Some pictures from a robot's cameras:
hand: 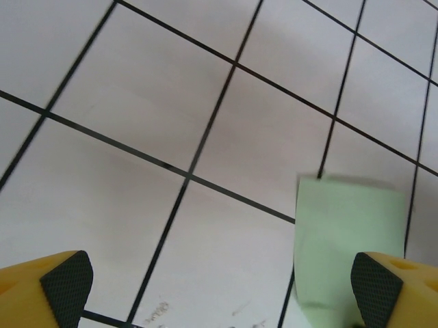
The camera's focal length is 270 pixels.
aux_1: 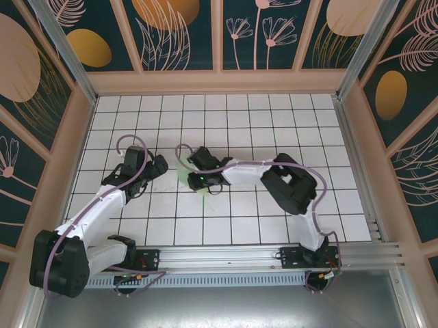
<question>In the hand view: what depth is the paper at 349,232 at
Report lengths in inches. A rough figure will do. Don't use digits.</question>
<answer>Nine inches.</answer>
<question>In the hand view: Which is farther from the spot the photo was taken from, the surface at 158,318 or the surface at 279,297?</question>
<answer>The surface at 279,297.</answer>
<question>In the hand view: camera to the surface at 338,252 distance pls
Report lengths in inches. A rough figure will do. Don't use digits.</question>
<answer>Eight inches.</answer>
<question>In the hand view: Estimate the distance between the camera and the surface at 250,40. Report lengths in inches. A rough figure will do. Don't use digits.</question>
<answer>Nine inches.</answer>
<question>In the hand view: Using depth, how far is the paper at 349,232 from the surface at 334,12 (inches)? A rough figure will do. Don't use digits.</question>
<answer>Eight inches.</answer>
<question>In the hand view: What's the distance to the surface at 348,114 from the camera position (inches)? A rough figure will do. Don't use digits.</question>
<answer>Ten inches.</answer>
